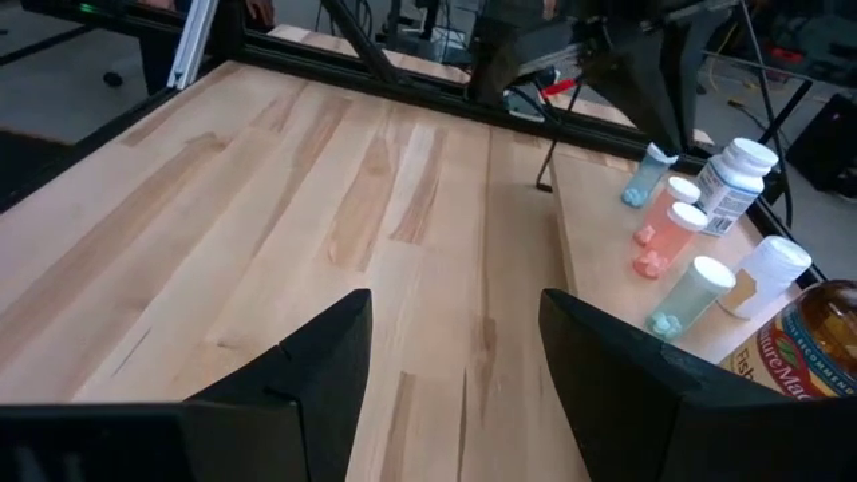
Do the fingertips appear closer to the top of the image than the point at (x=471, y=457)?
Yes.
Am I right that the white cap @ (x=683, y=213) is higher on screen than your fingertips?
Yes.
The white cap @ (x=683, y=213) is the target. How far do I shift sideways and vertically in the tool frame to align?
18.0 cm right, then 3.7 cm down.
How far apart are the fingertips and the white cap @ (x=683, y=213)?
Roughly 28.0 cm.
